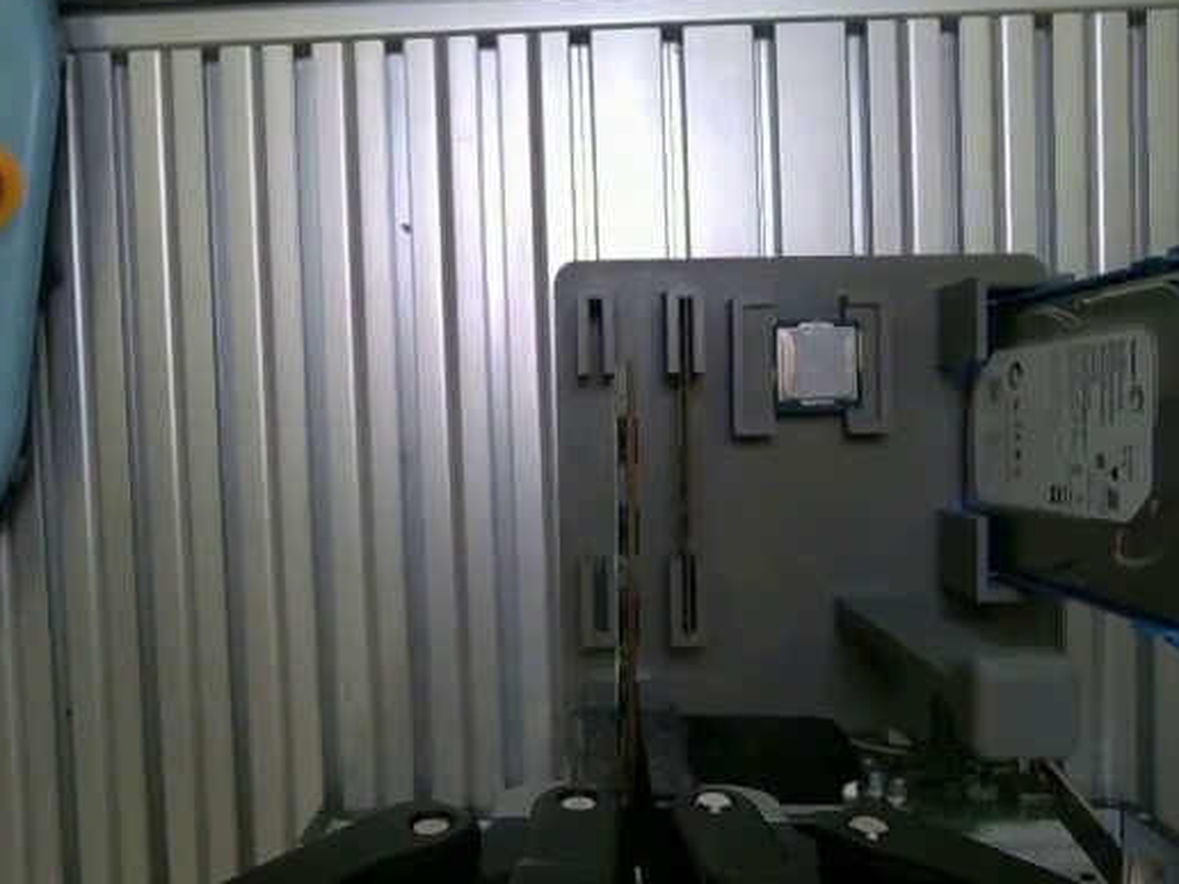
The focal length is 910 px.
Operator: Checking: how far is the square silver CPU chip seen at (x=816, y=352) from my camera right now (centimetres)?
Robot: 36.6 centimetres
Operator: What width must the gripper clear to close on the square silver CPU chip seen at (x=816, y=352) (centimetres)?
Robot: 3.4 centimetres
